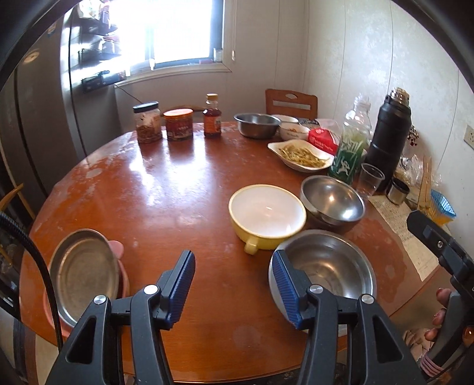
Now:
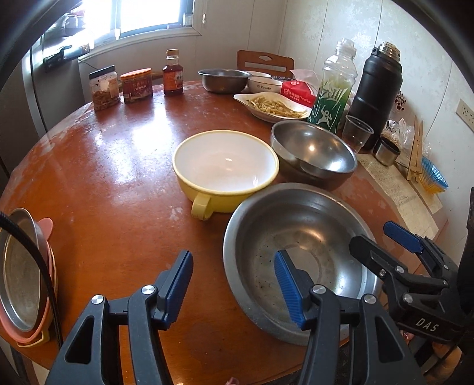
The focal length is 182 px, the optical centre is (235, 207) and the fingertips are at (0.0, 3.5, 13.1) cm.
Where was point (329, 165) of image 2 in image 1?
[343, 213]
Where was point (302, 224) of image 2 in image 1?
[321, 259]
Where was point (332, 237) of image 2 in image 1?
[342, 268]
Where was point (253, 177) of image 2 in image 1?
[287, 225]
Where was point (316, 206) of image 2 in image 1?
[331, 246]
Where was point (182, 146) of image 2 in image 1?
[235, 197]
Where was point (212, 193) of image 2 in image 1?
[259, 236]
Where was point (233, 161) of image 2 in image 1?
[272, 210]
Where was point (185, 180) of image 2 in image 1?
[241, 226]
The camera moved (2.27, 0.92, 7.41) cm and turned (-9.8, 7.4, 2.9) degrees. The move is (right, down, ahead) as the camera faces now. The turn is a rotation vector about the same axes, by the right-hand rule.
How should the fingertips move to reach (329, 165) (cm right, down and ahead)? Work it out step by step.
In image 1: (343, 213)
Lens distortion: too large to triangulate
Depth: about 22.2 cm
Right of the camera: about 12.9 cm
Down from the camera: about -5.8 cm
Offset = (right, down, depth) - fingertips = (12.9, -5.8, 22.2) - (0.0, 3.5, 13.1) = (12.9, -9.3, 9.1) cm
If I closed now, would that point be between the fingertips? no
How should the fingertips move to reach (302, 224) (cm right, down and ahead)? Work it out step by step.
In image 1: (321, 259)
Lens distortion: too large to triangulate
Depth: about 17.9 cm
Right of the camera: about 7.0 cm
Down from the camera: about 1.8 cm
Offset = (right, down, depth) - fingertips = (7.0, 1.8, 17.9) - (0.0, 3.5, 13.1) = (7.0, -1.7, 4.8) cm
If I closed now, would that point be between the fingertips? no
